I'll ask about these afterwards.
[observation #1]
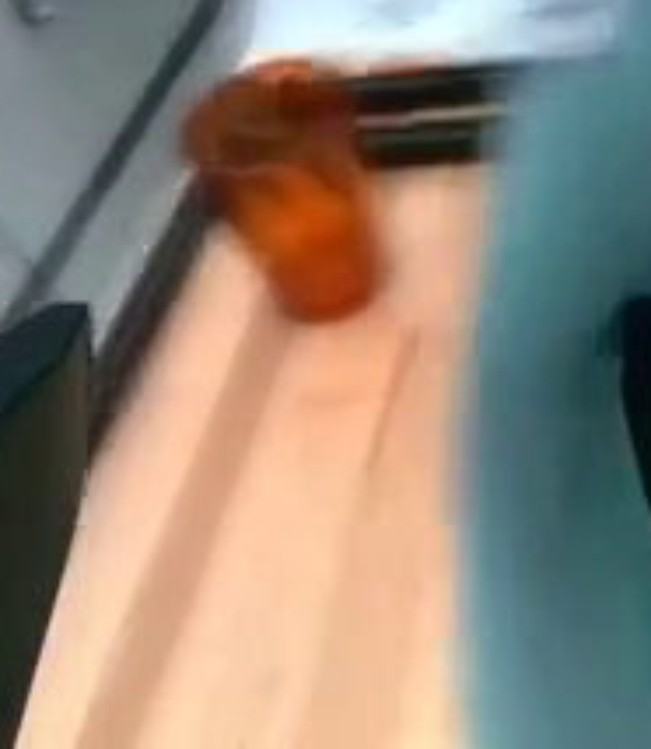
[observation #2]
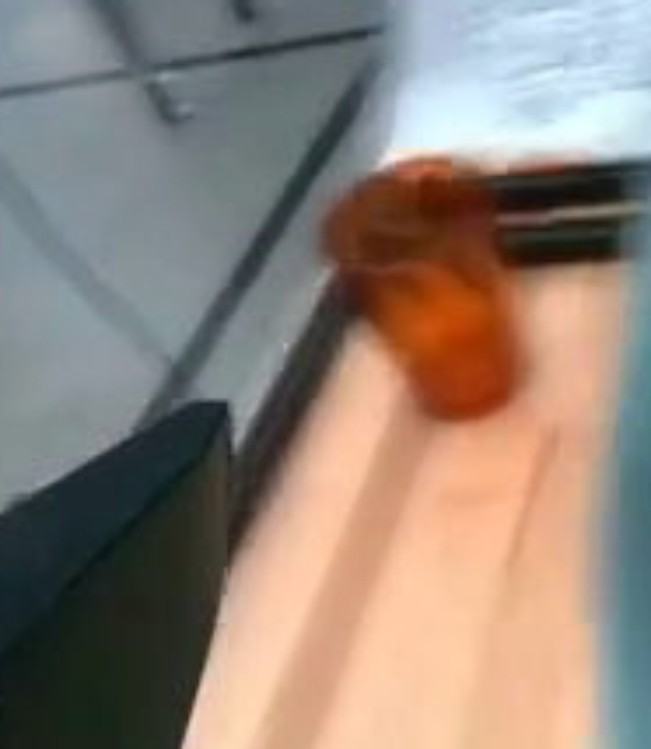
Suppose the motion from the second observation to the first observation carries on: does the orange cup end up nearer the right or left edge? left
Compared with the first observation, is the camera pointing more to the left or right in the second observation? left
